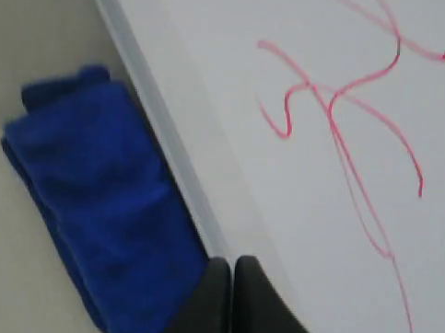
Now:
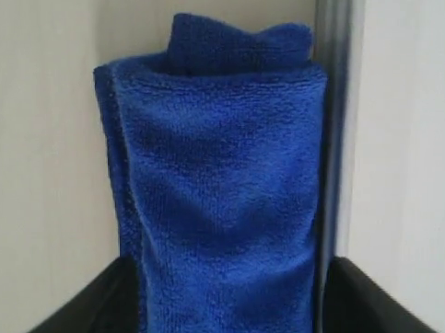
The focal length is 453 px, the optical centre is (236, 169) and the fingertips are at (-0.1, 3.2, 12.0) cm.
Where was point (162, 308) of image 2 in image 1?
[80, 252]
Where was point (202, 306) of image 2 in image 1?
[102, 239]
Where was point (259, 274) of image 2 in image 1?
[132, 206]
